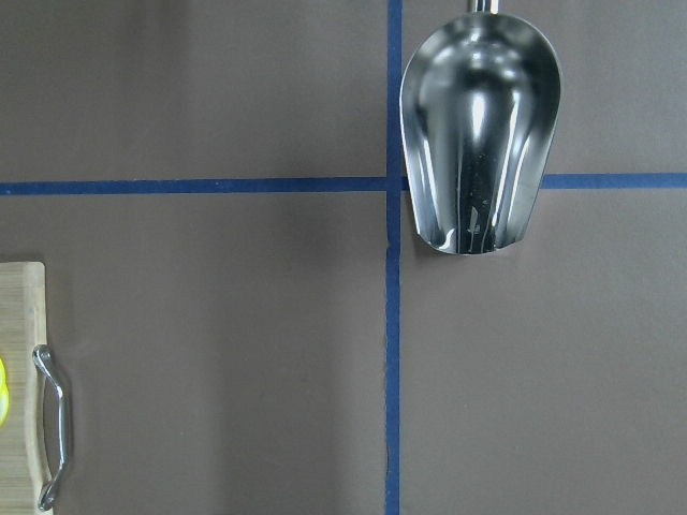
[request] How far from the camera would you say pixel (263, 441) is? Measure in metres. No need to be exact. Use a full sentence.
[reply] From the lens, pixel (263, 441) is about 0.36 metres away.
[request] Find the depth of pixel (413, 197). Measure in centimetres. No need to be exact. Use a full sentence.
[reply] Relative to the camera, pixel (413, 197) sits at a depth of 32 centimetres.
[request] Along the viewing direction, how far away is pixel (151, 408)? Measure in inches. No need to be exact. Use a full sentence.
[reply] The camera sees pixel (151, 408) at a depth of 14 inches.
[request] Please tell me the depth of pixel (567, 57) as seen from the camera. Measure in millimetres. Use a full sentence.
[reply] Pixel (567, 57) sits 339 millimetres from the camera.
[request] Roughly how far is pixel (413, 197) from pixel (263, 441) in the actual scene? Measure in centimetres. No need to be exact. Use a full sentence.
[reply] Between pixel (413, 197) and pixel (263, 441), the distance is 20 centimetres.
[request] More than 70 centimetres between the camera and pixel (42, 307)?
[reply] nope
